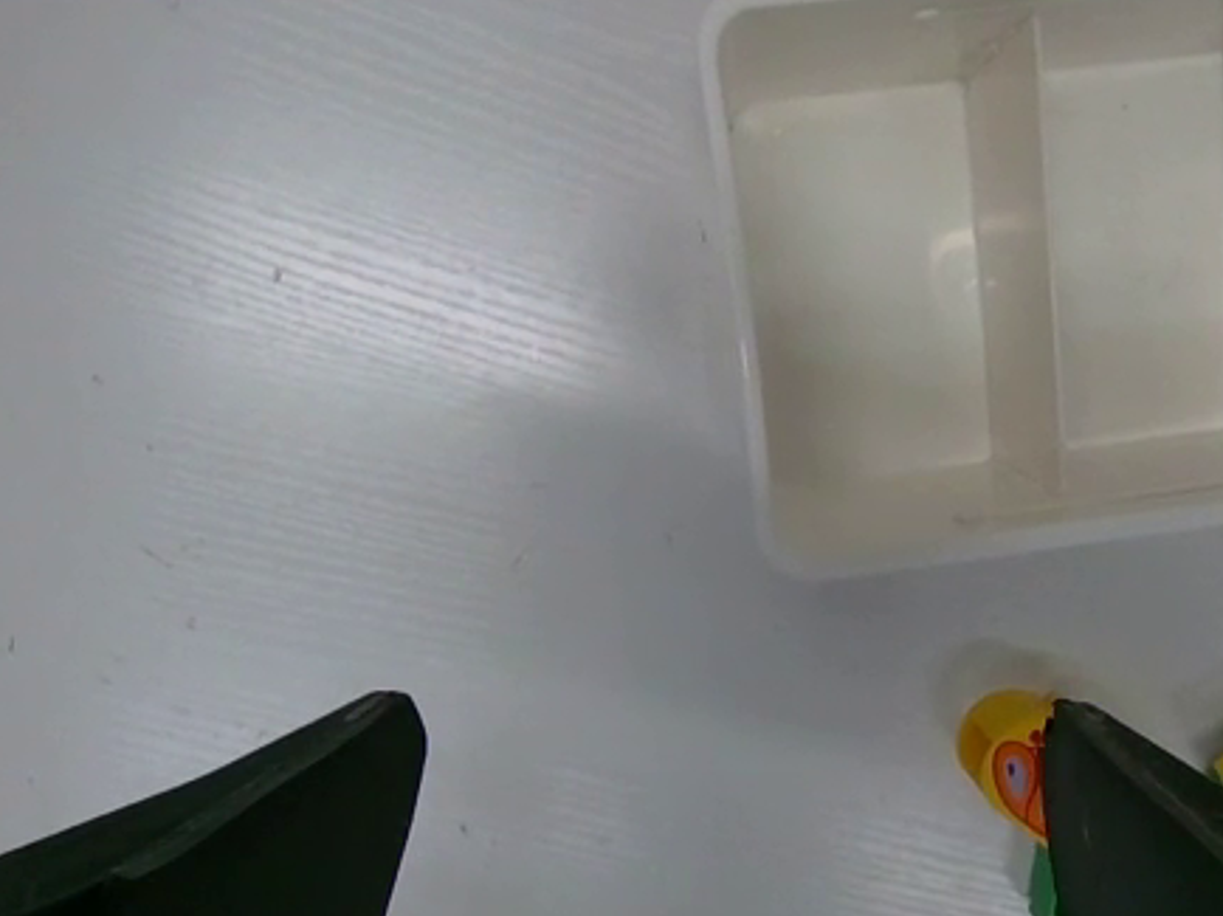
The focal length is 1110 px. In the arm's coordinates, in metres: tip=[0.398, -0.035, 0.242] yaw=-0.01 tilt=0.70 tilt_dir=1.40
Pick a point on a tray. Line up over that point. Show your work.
Tray: at (787, 336)
Spot straight below the gripper: (655, 521)
Offset right in the image ≈ 0.043 m
Offset up in the image ≈ 0.060 m
Image right, in the arm's axes = (cos(yaw), sin(yaw)) = (cos(-0.01), sin(-0.01)) = (1.000, -0.010)
Image up, in the arm's axes = (-sin(yaw), cos(yaw)) = (0.010, 1.000)
Move = offset right * image right + offset up * image up = 0.043 * (1.000, -0.010) + 0.060 * (0.010, 1.000) = (0.044, 0.060) m
Target = tip + move = (0.398, -0.035) + (0.044, 0.060) = (0.442, 0.025) m
Distance to move = sqrt(0.044^2 + 0.060^2) = 0.074 m
Lined up to begin with (within 0.02 m)? 0.074 >= 0.02, so no
